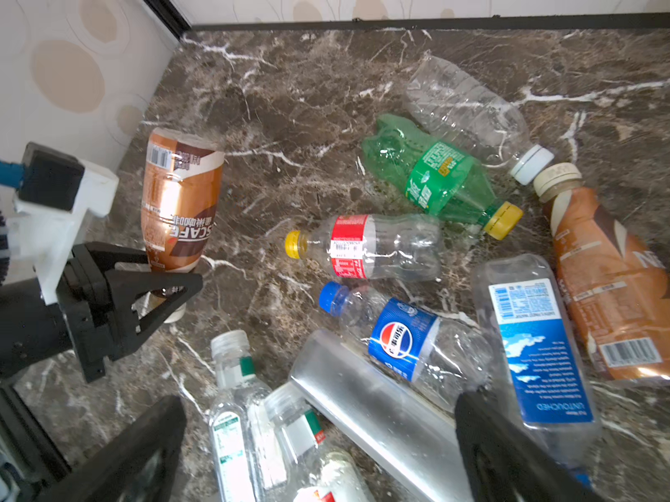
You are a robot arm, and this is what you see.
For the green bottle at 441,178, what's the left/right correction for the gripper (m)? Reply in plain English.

Lining my fingers up with the green bottle at 441,178 takes a sideways move of 0.112 m right.

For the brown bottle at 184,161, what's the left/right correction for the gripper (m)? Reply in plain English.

Lining my fingers up with the brown bottle at 184,161 takes a sideways move of 0.101 m left.

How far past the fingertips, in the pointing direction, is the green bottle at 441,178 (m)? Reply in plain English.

Only counting the approach direction, the green bottle at 441,178 is forward of the fingertip plane by 0.187 m.

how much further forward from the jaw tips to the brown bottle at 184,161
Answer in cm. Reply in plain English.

The along-axis distance from the fingertips to the brown bottle at 184,161 works out to 16.2 cm.

